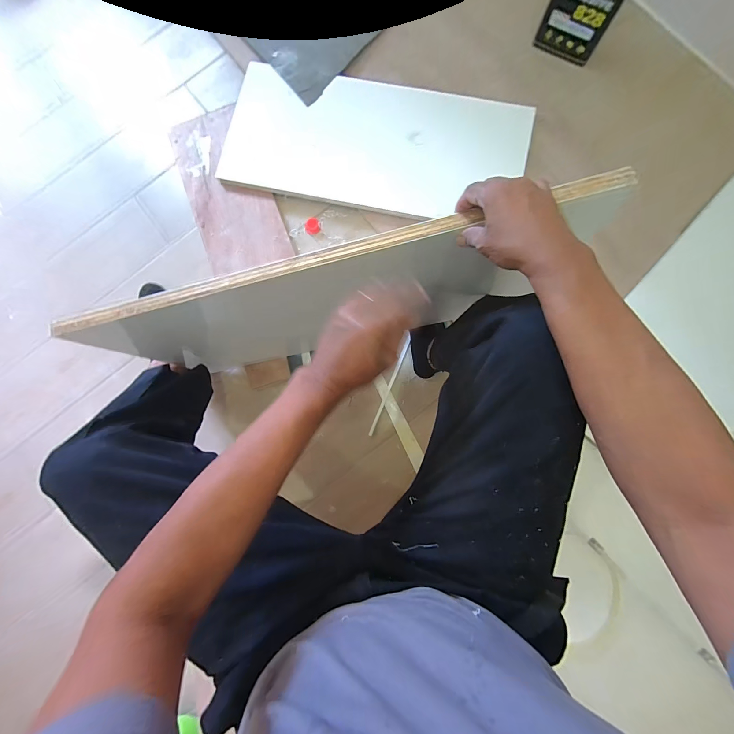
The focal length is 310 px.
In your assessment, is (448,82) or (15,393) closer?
(15,393)

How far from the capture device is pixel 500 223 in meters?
0.315

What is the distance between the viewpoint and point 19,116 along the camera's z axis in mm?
1216

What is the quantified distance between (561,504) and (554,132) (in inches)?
44.68

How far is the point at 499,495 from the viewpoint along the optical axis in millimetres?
324

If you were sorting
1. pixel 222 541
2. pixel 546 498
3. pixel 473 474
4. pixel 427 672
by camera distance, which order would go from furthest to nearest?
pixel 473 474
pixel 546 498
pixel 222 541
pixel 427 672

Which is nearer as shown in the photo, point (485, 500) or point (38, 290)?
point (485, 500)

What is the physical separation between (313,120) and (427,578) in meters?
1.092

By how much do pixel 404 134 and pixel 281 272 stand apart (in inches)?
27.87

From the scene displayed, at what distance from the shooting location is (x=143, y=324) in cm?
66.4

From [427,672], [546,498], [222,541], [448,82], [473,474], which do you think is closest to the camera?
[427,672]

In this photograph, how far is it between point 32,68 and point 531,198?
65.83 inches

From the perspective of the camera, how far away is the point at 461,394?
37.6 centimetres

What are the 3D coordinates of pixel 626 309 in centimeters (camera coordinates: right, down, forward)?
(22.4, -5.0, 27.1)

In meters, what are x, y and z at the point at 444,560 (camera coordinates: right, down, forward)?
(0.085, 0.212, 0.344)

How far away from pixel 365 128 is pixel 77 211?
0.849m

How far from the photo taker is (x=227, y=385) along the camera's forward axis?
2.754 feet

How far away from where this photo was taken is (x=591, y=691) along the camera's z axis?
2.281 ft

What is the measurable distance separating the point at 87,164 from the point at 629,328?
1.409 m

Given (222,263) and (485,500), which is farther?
(222,263)

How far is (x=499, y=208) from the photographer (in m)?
0.315

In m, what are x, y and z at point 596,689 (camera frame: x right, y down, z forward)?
(0.507, 0.712, 0.691)

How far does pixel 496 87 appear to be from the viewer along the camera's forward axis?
969 millimetres
